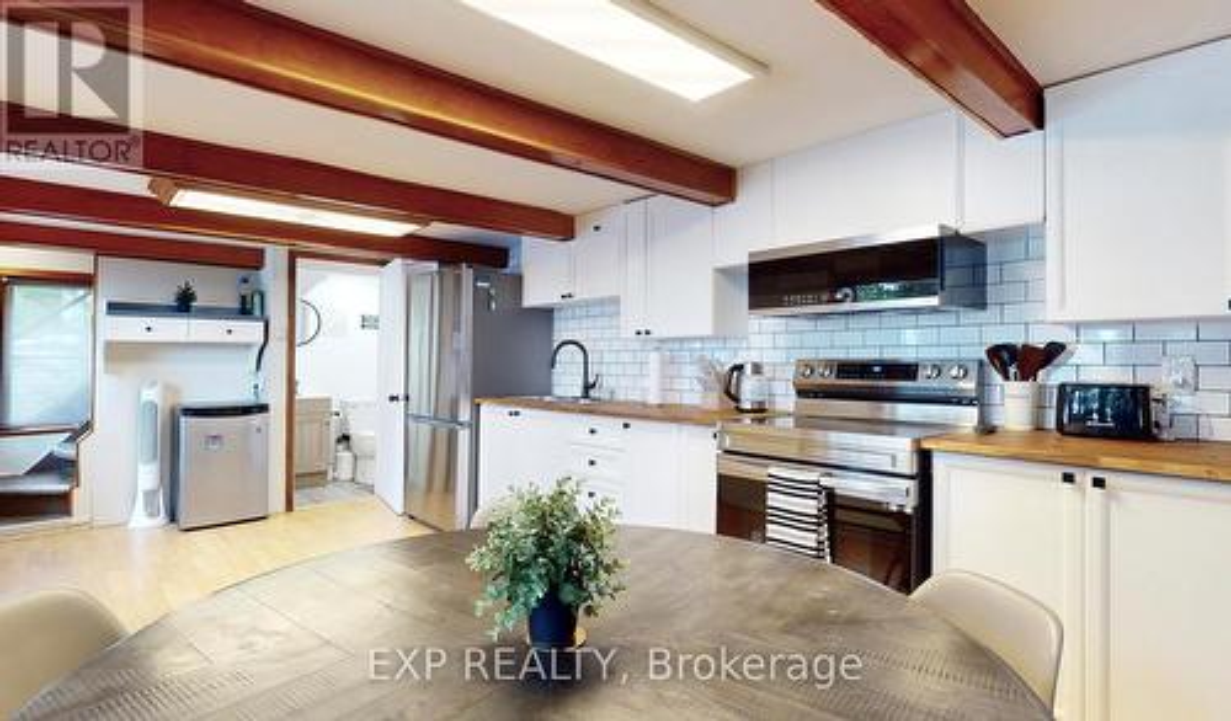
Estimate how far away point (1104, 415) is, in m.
2.09
